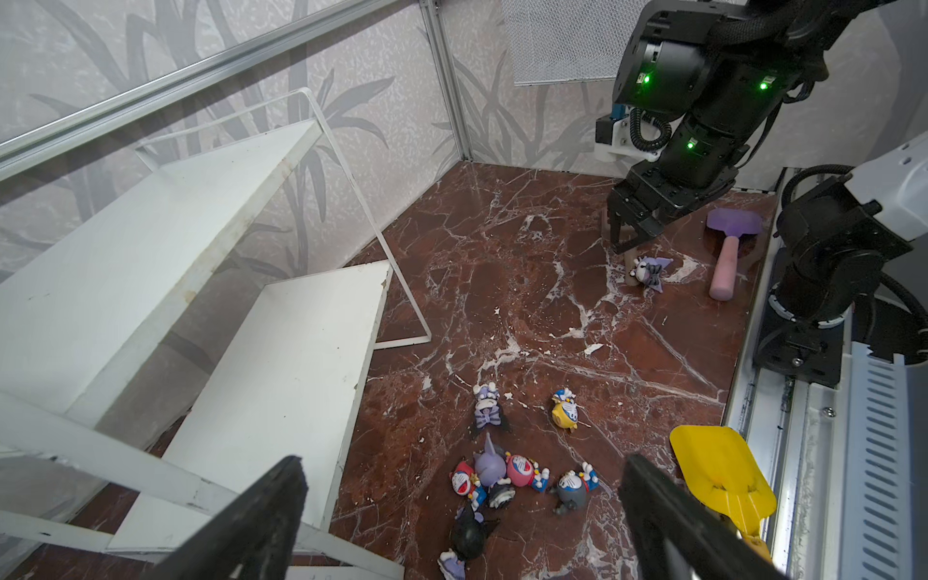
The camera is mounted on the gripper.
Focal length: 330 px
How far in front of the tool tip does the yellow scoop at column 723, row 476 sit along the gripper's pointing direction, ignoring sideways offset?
13.4 centimetres
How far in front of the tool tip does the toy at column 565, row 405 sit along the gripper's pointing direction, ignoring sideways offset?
22.3 centimetres
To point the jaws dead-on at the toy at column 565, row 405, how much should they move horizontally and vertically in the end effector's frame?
right 12.6 centimetres; down 20.0 centimetres
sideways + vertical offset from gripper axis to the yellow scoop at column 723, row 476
right 24.7 centimetres; down 19.6 centimetres
